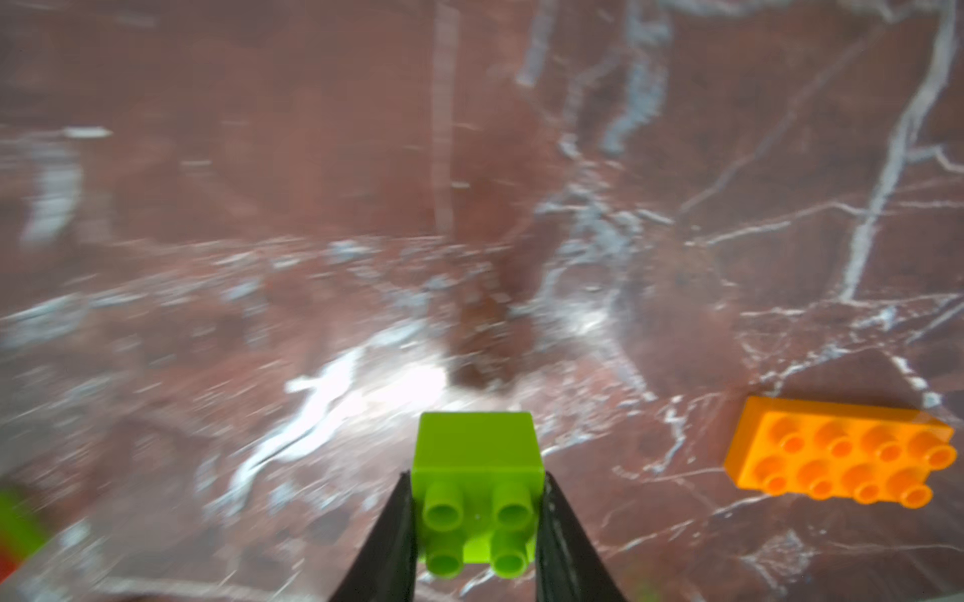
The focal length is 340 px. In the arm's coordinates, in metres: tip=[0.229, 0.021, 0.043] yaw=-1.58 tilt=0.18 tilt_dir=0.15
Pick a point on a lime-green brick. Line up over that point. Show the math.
Lime-green brick: pixel (474, 442)
Where the gripper would land: (475, 488)
Error right in the picture ≈ 0.000 m
Error up in the picture ≈ 0.016 m
Picture right, in the arm's axes = (cos(yaw), sin(yaw)) = (cos(-1.58), sin(-1.58)) = (-0.009, -1.000)
Picture up, in the arm's axes = (-sin(yaw), cos(yaw)) = (1.000, -0.009)
Move = error right · picture right + error up · picture up = 0.000 · (-0.009, -1.000) + 0.016 · (1.000, -0.009) = (0.016, 0.000) m
Target = tip + move = (0.229, 0.021) + (0.016, 0.000) = (0.245, 0.021) m
Distance to move = √(0.016² + 0.000²) = 0.016 m
Lined up already (within 0.02 m)? 0.016 < 0.02, so yes
